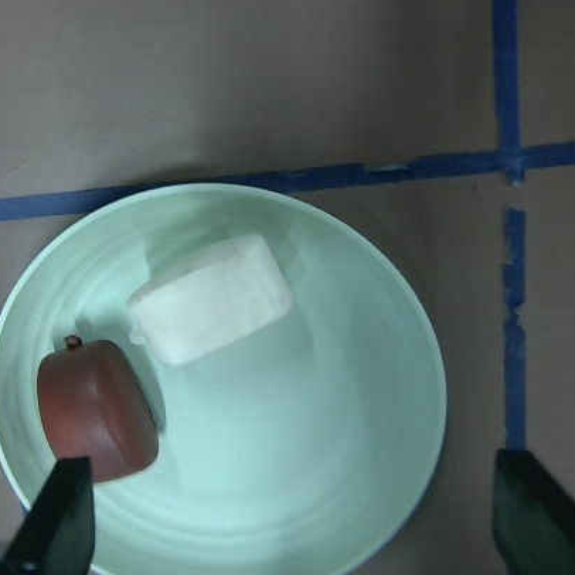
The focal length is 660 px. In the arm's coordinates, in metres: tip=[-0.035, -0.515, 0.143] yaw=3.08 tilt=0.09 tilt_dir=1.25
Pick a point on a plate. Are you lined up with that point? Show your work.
Plate: pixel (300, 434)
Going straight down, the gripper lands at: (273, 300)
Gap right in the picture ≈ 0.012 m
Gap up in the picture ≈ -0.065 m
Picture right, in the arm's axes = (cos(yaw), sin(yaw)) = (cos(3.08), sin(3.08)) = (-0.998, 0.062)
Picture up, in the arm's axes = (-sin(yaw), cos(yaw)) = (-0.062, -0.998)
Move = gap right × picture right + gap up × picture up = 0.012 × (-0.998, 0.062) + (-0.065) × (-0.062, -0.998) = (-0.008, 0.066) m
Goal = tip + move = (-0.035, -0.515) + (-0.008, 0.066) = (-0.043, -0.449) m
Length of the move = √((-0.008)² + 0.066²) = 0.066 m
Lined up (within 0.02 m)? 0.066 ≥ 0.02, so no
